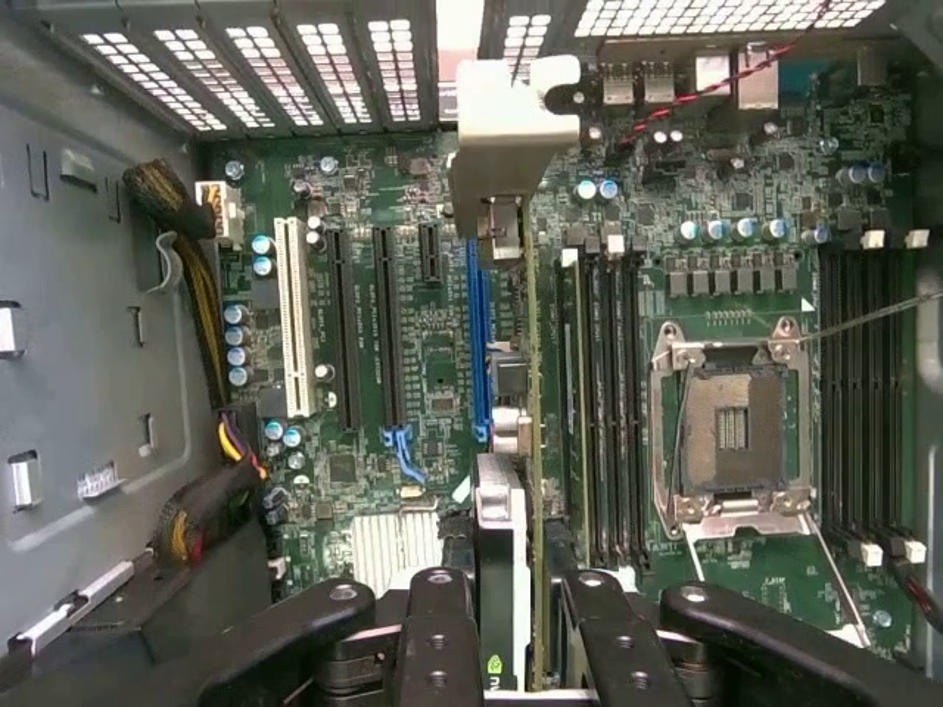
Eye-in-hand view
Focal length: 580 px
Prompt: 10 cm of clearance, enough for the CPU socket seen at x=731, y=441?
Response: Yes

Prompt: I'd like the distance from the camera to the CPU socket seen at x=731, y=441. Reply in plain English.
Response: Roughly 27.2 cm from the viewpoint.

